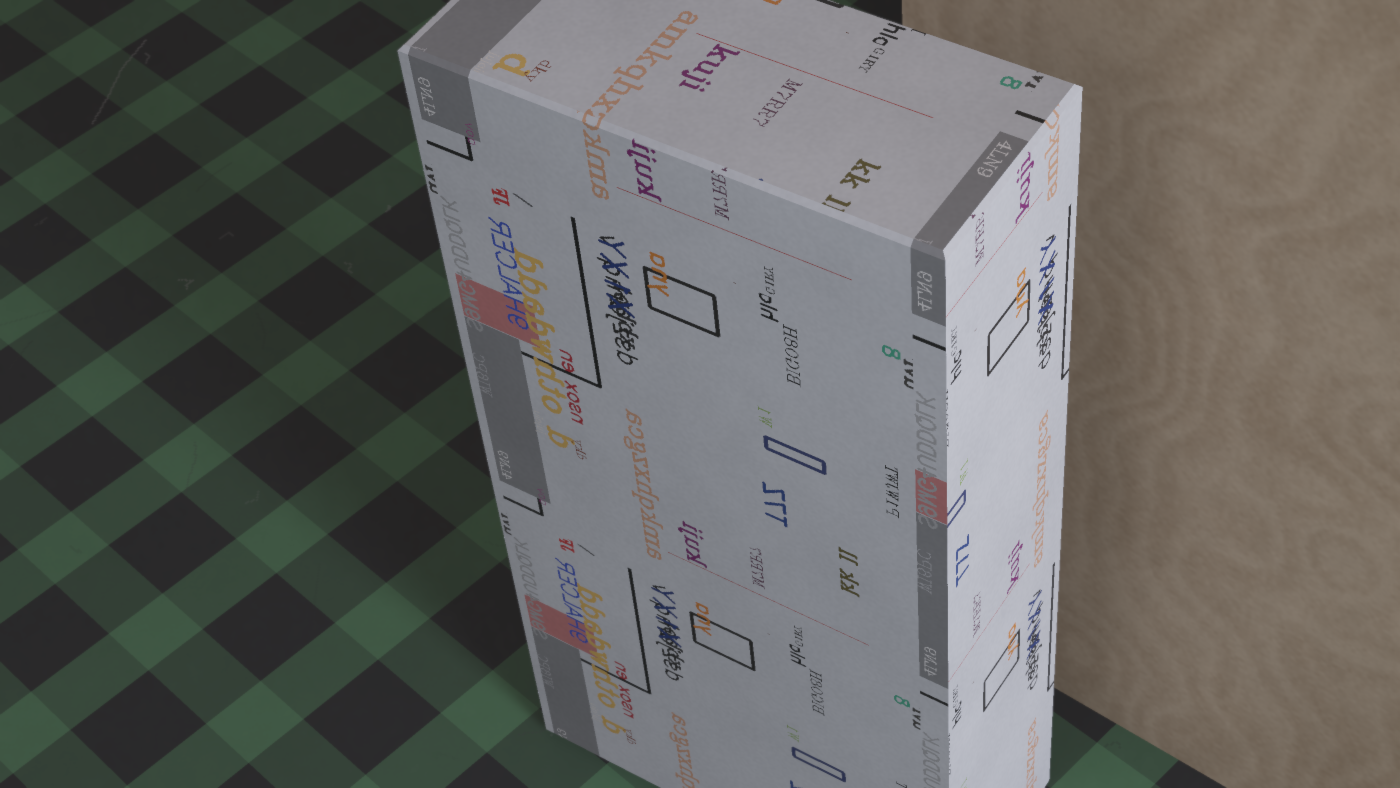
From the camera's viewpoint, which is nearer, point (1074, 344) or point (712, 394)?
point (712, 394)

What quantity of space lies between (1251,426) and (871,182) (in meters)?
0.092

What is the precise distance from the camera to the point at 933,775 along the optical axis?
39.0cm

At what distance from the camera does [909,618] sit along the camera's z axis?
14.27 inches

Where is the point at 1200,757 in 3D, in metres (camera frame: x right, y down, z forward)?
(0.090, 0.065, 0.440)

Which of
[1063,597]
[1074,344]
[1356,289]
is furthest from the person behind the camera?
[1063,597]

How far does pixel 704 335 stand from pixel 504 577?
154 mm

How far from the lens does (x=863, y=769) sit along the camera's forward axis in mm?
401

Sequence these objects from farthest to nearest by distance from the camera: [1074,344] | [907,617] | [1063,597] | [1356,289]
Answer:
[1063,597], [1074,344], [907,617], [1356,289]

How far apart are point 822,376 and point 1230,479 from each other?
8.4cm

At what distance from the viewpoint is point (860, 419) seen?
1.100 feet

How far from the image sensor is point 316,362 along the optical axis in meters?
0.529

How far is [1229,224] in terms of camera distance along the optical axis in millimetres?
347

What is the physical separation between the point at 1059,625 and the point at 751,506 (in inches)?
3.90

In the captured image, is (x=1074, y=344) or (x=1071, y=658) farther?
(x=1071, y=658)

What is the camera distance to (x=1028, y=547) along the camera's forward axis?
378 mm

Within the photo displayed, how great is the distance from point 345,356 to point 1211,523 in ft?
0.690

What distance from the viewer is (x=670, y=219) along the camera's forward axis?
0.329 m

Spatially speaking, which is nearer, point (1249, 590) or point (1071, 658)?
point (1249, 590)

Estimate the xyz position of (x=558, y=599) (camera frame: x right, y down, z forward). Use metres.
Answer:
(-0.024, 0.035, 0.421)

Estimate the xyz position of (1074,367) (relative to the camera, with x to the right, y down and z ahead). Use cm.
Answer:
(6.0, -0.4, 39.2)

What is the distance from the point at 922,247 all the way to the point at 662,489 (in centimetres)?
8.7

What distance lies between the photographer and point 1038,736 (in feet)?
1.396
